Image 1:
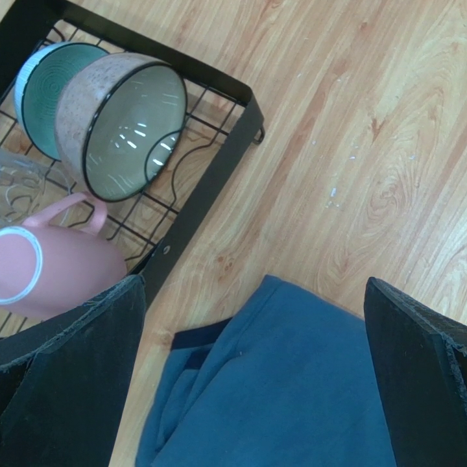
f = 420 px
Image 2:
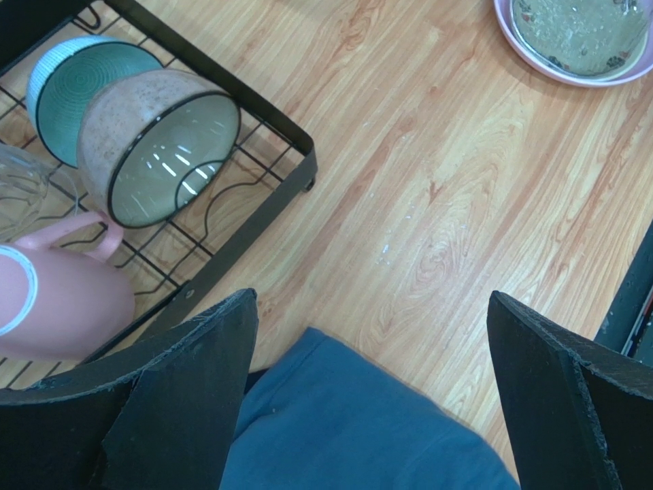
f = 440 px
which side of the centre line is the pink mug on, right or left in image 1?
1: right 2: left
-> 2
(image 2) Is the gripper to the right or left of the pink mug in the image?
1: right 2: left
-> 1
